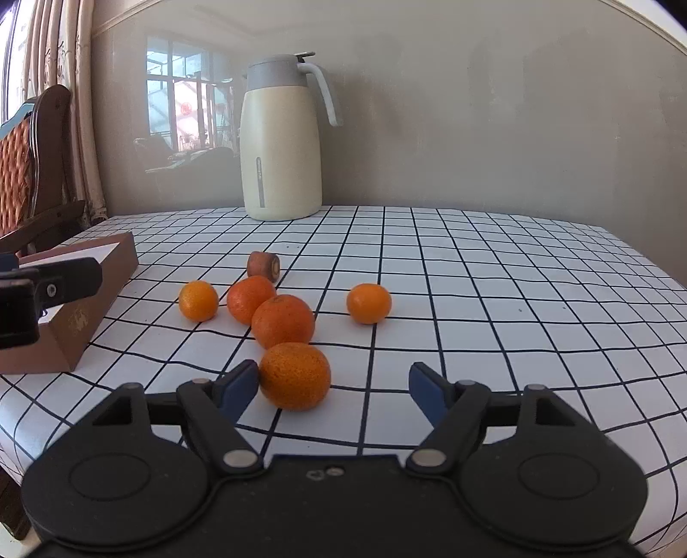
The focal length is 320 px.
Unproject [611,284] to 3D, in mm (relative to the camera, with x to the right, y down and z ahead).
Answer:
(329, -9, 278)

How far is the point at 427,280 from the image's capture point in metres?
0.302

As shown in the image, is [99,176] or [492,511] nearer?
[492,511]

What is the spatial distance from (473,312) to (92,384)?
11.87 inches

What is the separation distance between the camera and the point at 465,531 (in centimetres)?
3.7

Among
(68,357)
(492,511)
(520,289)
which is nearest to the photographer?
(492,511)

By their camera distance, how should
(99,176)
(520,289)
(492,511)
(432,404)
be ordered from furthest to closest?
(99,176) > (520,289) > (432,404) > (492,511)

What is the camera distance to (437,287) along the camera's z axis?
0.949 feet

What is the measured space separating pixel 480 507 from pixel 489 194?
1.974 ft

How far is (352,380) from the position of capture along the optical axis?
187mm

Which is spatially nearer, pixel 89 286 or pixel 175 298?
pixel 89 286

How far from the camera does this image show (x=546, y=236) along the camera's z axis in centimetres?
42.0

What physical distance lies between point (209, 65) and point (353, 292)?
1.957 ft

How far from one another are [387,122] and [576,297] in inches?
16.79

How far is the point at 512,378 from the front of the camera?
17.7cm

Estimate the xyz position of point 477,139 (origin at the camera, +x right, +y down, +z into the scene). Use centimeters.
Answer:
(25.6, -27.6, 49.5)

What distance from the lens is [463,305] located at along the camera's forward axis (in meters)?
0.259

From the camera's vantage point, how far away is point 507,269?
0.320m

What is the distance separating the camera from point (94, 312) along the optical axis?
23.3cm

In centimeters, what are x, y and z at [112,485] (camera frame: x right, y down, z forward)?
(-4.1, 3.6, 4.0)

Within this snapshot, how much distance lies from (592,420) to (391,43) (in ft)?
1.984

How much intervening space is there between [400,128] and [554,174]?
0.315m

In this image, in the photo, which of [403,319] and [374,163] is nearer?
[403,319]
